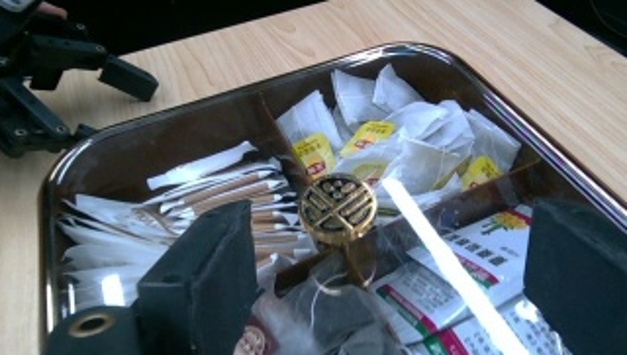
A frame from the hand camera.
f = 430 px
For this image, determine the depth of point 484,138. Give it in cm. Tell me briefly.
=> Its depth is about 24.5 cm.
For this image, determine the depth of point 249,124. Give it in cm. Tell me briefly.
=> Its depth is about 28.7 cm.
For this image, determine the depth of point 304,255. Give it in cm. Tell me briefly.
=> Its depth is about 19.7 cm.
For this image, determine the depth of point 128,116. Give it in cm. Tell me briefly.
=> Its depth is about 36.7 cm.
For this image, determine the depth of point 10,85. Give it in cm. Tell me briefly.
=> Its depth is about 28.7 cm.
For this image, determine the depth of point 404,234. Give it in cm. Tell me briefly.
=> Its depth is about 20.9 cm.
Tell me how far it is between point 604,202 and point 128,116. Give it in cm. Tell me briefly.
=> 34.5 cm
